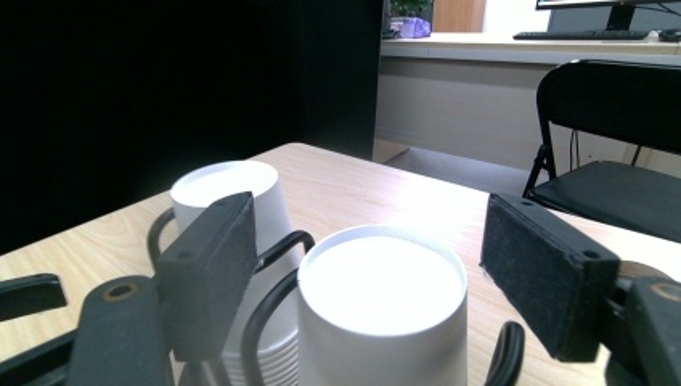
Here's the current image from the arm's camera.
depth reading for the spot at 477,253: 0.356 m
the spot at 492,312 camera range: 0.287 m
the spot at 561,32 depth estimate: 1.403 m
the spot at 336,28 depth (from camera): 1.307 m
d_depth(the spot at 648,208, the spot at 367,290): 0.679 m
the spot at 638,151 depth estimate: 1.178 m
